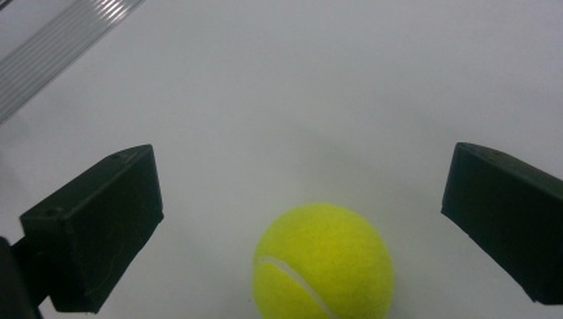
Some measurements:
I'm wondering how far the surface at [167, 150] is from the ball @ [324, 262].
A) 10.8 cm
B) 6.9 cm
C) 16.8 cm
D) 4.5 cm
C
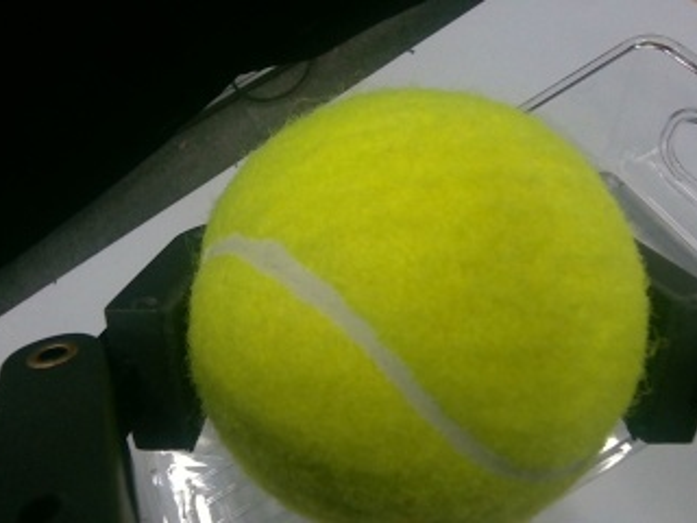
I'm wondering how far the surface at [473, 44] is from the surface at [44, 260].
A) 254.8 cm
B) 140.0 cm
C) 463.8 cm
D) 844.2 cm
B
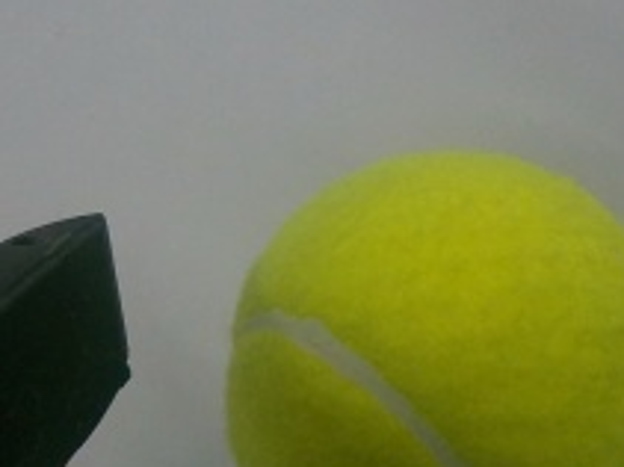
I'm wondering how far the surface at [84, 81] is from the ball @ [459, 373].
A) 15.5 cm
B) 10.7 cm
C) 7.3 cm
A
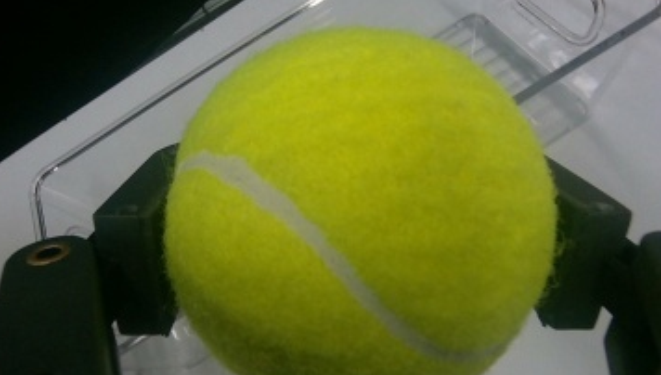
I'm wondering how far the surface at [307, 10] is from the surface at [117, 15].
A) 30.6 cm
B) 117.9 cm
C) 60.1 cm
B
